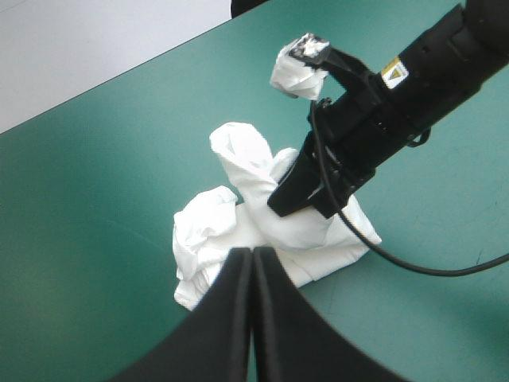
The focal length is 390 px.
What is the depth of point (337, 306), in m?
0.433
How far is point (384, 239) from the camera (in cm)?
46.1
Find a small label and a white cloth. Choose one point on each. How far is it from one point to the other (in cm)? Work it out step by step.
Small label: at (394, 73), depth ≈ 28.0 cm
White cloth: at (297, 79), depth ≈ 29.4 cm
Difference across the image ≈ 6.7 cm
Depth difference = 29.4 - 28.0 = 1.4 cm
Straight-line distance = √(difference across the image² + depth difference²) = √(6.7² + 1.4²) = 6.8 cm
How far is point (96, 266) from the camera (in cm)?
48.8
